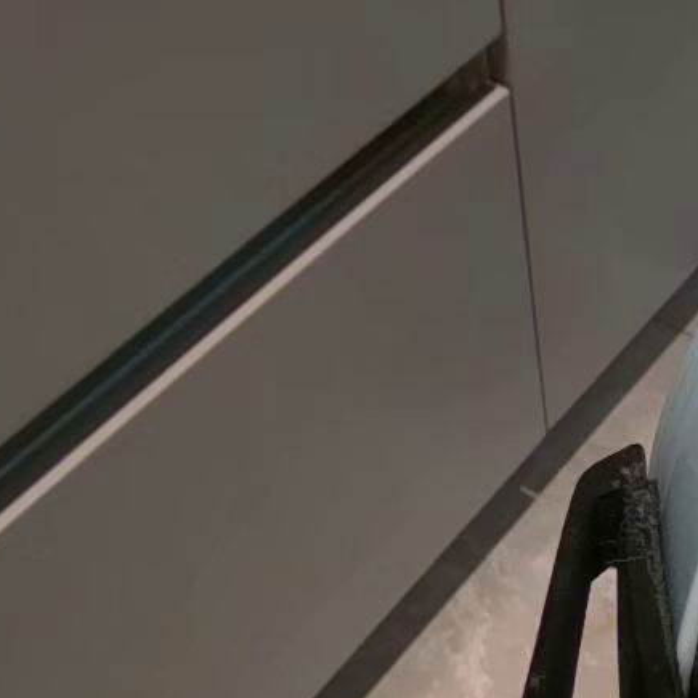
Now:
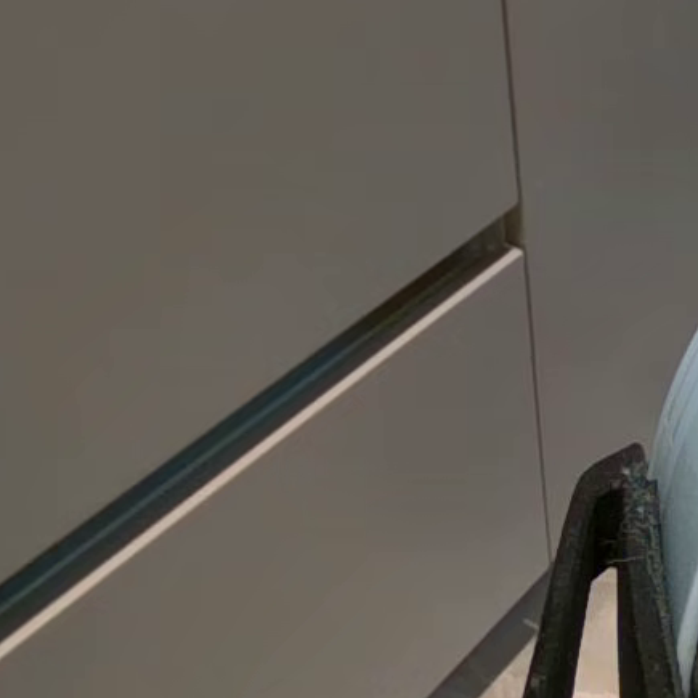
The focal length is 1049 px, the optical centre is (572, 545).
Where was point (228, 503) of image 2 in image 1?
[183, 398]
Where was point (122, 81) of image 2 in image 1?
out of view
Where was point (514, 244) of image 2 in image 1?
[498, 82]
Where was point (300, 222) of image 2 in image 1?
[243, 65]
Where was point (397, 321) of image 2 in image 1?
[367, 178]
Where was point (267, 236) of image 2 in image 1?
[203, 85]
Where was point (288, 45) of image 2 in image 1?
out of view
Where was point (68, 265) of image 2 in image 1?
out of view
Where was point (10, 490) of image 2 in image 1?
out of view
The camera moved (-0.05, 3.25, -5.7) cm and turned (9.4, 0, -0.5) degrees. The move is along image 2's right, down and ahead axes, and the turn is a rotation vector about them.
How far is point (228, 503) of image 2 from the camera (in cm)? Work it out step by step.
Match in image 1: (183, 398)
Lens distortion: small
Without the rotation = (183, 398) rotated by (-9.4, 0, 0.5) degrees = (187, 568)
Parallax in y = 568 − 503 = 65 px
Pixels from centre = 568 − 545 = 23 px
Depth = (focal length × move down − pixels from centre × move ahead) ÷ parallax = (1049 × 3.25 − 23 × (-5.7)) ÷ 65 = (3409.25 − (-131.1)) ÷ 65 = 3540.35 ÷ 65 = 54.5 cm
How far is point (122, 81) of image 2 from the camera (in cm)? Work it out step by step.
Match in image 1: out of view, so can't triangulate
Depth by eye ≈ 40.1 cm
